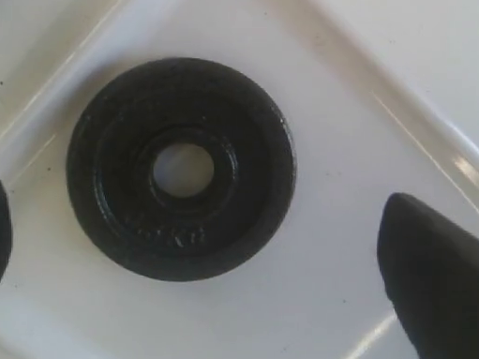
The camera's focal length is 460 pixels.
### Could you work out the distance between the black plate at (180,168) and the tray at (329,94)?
It's about 0.067 m.

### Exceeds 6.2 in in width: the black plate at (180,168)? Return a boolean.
False

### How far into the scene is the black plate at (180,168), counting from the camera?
Close to 0.179 m.

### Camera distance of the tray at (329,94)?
Somewhere near 0.186 m.

